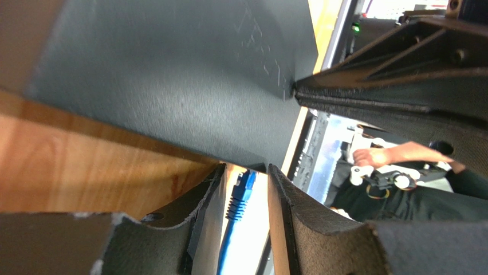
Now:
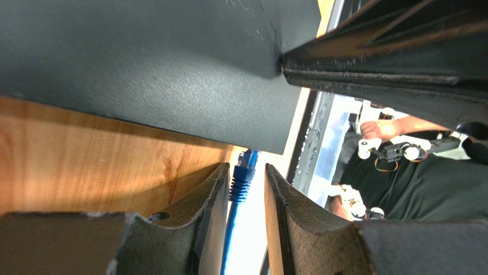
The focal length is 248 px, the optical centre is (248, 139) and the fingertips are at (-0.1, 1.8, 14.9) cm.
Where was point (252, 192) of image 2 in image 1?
[249, 210]
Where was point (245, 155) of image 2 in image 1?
[243, 175]
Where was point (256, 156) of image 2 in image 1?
[254, 177]
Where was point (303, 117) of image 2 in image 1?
[297, 143]
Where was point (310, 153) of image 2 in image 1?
[303, 178]
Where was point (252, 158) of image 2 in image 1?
[250, 179]
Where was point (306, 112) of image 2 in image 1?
[300, 138]
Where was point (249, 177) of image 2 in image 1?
[246, 196]
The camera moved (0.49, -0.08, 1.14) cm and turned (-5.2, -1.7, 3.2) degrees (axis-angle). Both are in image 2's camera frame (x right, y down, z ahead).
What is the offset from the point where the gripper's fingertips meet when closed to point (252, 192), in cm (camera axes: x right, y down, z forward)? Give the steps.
In image 1: (249, 210)
Lens distortion: small
With the camera's turn undone = (249, 210) rotated by (5.2, 1.7, -3.2) degrees = (260, 186)
Shift in x = 260 − 252 = 8 px, too small to triangulate
Estimated depth ≈ 21.0 cm
Right of the camera = (x − centre x) × depth ÷ focal length = (252 − 248) × 21.0 ÷ 248 = 0.3 cm
Down from the camera = (y − centre y) × depth ÷ focal length = (192 − 139) × 21.0 ÷ 248 = 4.5 cm
Offset = (right, down, depth) − fingertips = (0.3, 4.5, 21.0) − (-0.1, 1.8, 14.9) = (0.4, 2.7, 6.1) cm
Is that point where the fingertips would close? no
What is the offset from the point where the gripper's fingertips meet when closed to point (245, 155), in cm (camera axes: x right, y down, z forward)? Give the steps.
In image 1: (243, 175)
Lens distortion: small
With the camera's turn undone = (243, 175) rotated by (5.2, 1.7, -3.2) degrees = (252, 152)
Shift in x = 252 − 245 = 7 px, too small to triangulate
Estimated depth ≈ 14.7 cm
Right of the camera = (x − centre x) × depth ÷ focal length = (245 − 248) × 14.7 ÷ 248 = -0.2 cm
Down from the camera = (y − centre y) × depth ÷ focal length = (155 − 139) × 14.7 ÷ 248 = 0.9 cm
Offset = (right, down, depth) − fingertips = (-0.2, 0.9, 14.7) − (-0.1, 1.8, 14.9) = (-0.1, -0.9, -0.2) cm
Is that point where the fingertips would close? maybe
